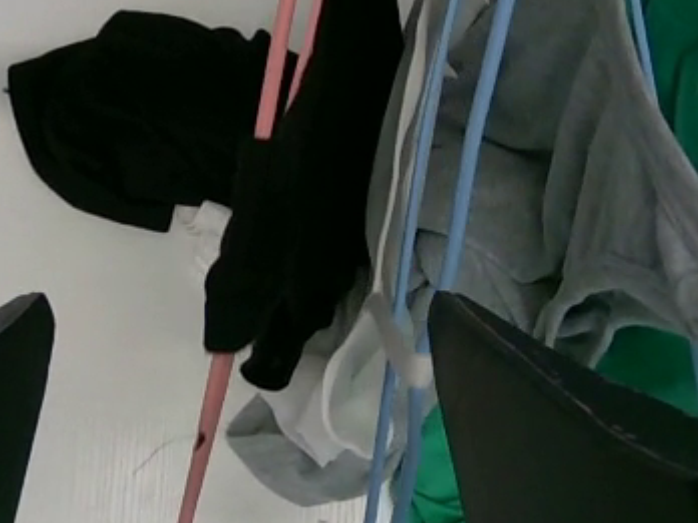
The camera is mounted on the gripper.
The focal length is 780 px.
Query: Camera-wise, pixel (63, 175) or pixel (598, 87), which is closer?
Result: pixel (598, 87)
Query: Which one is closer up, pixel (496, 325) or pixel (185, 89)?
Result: pixel (496, 325)
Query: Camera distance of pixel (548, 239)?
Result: 44.4 cm
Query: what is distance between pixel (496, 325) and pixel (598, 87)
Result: 23.0 cm
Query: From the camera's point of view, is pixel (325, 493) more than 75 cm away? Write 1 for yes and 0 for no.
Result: 0
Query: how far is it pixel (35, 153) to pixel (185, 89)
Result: 12.4 cm
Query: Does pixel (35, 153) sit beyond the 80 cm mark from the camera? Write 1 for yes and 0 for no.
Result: 0
